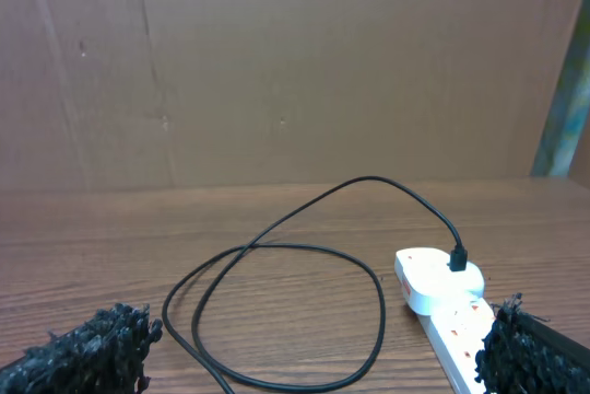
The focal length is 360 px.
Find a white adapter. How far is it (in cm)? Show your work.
Location: (441, 291)
Edges: (424, 328), (487, 305)
Apparent span = √((487 − 424)² + (328 − 305)²) = 67 px
Physical span ≈ 6.1 cm
Distance from the camera = focal length × physical span ÷ apparent span = 360 × 6.1 ÷ 67 = 32.8 cm
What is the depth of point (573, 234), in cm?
48.7
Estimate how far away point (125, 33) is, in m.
0.517
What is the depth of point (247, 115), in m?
0.584
